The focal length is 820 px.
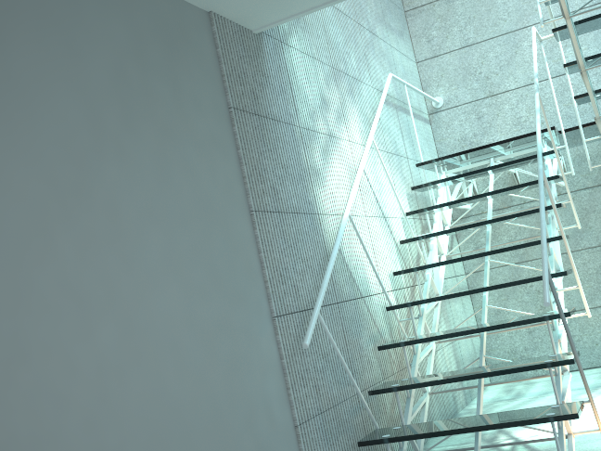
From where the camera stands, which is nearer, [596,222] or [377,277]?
[377,277]

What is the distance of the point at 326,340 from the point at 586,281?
295cm

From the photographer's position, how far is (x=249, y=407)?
273cm

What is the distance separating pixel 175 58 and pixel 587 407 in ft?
9.50

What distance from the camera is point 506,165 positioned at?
460cm

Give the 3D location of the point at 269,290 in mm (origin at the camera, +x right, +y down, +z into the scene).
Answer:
(-116, 243, 3047)

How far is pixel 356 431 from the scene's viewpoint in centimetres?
349

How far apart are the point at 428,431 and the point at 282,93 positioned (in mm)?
1550

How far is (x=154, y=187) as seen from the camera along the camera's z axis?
252cm

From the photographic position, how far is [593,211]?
5.69 m

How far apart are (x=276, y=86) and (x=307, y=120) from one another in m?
0.29

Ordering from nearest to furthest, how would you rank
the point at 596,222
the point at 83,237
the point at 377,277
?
1. the point at 83,237
2. the point at 377,277
3. the point at 596,222

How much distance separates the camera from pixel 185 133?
9.09ft

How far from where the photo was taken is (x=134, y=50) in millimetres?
2601

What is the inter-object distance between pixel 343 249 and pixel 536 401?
1804 millimetres

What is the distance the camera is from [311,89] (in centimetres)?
396

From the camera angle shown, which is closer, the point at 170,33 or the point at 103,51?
the point at 103,51

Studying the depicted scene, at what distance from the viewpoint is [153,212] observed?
8.14 ft

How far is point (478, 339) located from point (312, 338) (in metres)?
2.93

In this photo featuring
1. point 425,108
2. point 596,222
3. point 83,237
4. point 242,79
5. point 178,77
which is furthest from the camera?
point 425,108

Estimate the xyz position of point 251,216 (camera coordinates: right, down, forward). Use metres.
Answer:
(-0.18, -0.03, 3.08)

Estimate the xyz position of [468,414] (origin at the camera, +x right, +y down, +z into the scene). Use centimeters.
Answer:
(100, 112, 489)

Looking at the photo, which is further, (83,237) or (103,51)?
(103,51)
